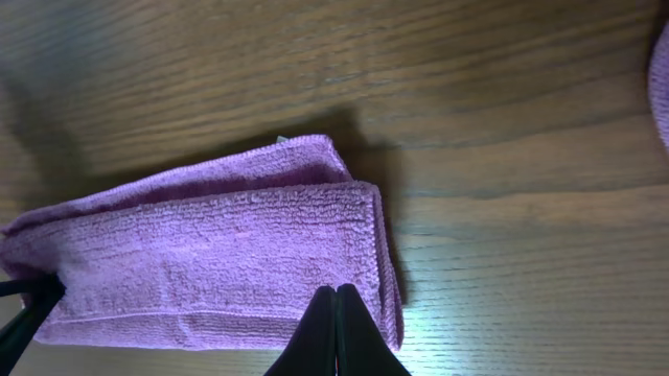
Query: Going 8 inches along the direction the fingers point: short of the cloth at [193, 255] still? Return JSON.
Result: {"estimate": false}
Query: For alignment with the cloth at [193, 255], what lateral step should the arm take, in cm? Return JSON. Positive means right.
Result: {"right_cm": -8.2}
